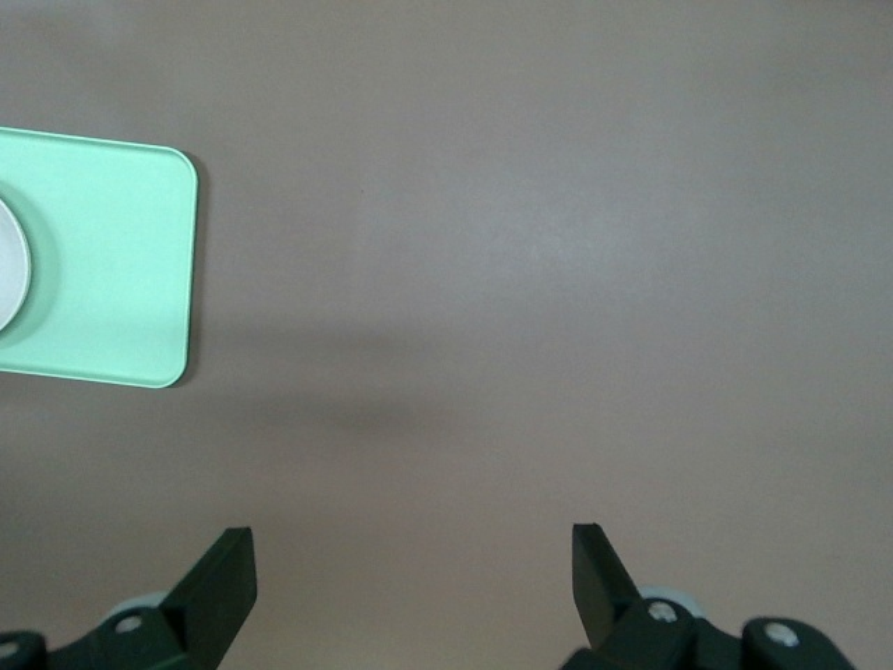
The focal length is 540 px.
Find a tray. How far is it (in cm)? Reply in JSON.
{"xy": [103, 208], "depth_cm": 58.9}
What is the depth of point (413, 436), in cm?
61.7
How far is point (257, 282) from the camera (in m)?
0.599
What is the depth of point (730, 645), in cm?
10.0
